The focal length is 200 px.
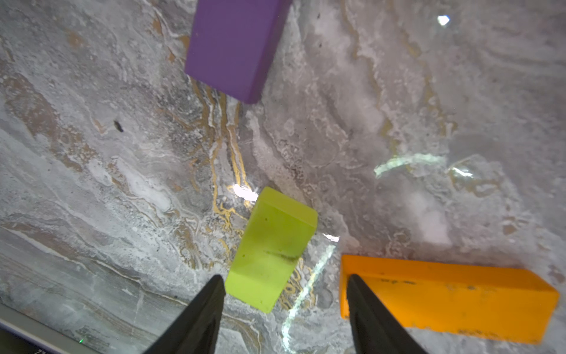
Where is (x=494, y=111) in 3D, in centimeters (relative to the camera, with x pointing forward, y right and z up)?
(7.8, 8.4, 2.3)

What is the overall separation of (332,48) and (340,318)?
139 millimetres

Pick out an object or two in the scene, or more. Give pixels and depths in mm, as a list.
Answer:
- orange block [443, 300]: 91 mm
- purple block [232, 45]: 73 mm
- lime block [273, 248]: 97 mm

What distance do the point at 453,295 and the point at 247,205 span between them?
0.105 m

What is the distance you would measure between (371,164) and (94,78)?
0.145 metres

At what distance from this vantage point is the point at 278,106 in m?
0.091

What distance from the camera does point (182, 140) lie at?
10.4 centimetres

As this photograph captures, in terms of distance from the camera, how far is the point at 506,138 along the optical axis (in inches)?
3.17

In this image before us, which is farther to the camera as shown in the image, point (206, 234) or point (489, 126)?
point (206, 234)

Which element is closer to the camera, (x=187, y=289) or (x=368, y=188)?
(x=368, y=188)

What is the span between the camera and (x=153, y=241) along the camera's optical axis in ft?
0.424

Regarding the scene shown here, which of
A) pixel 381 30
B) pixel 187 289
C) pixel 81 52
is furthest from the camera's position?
pixel 187 289

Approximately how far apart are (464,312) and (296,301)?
0.274 ft

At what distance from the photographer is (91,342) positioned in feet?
0.584

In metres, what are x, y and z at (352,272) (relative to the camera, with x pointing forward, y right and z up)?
(0.096, 0.034, -0.045)

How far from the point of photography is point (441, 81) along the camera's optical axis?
0.257ft

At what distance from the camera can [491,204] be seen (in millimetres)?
89

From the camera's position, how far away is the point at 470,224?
0.305 feet
